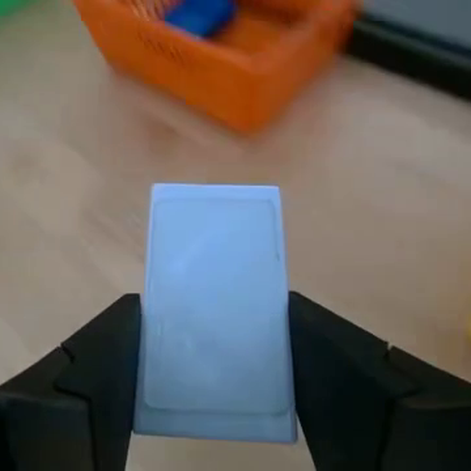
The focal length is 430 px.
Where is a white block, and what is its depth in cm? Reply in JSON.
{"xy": [215, 360], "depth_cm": 9.2}
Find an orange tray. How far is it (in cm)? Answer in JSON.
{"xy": [236, 72], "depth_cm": 20.3}
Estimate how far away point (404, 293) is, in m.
0.183
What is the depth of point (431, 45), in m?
0.236
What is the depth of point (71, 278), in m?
0.208
